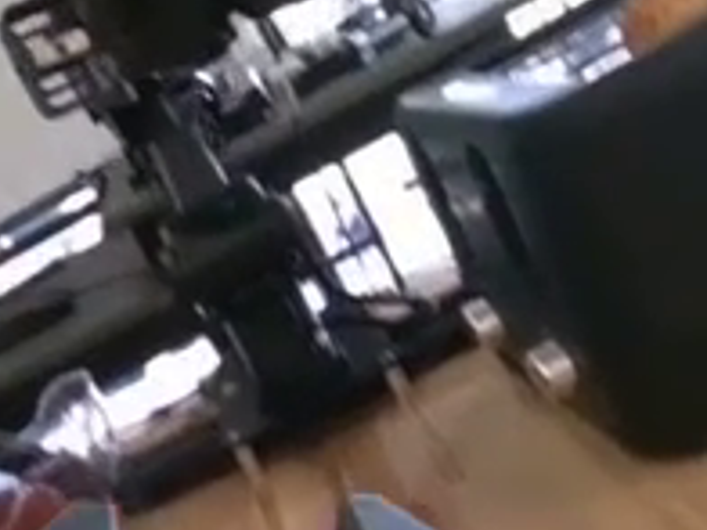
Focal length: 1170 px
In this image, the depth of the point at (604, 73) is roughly twenty inches.
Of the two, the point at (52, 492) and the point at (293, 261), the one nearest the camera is the point at (52, 492).
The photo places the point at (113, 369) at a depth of forty-three inches.
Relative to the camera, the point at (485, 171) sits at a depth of twenty-two inches.
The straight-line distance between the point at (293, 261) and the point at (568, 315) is ten inches.
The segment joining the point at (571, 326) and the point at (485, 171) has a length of three inches.
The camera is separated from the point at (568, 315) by twenty-one inches.
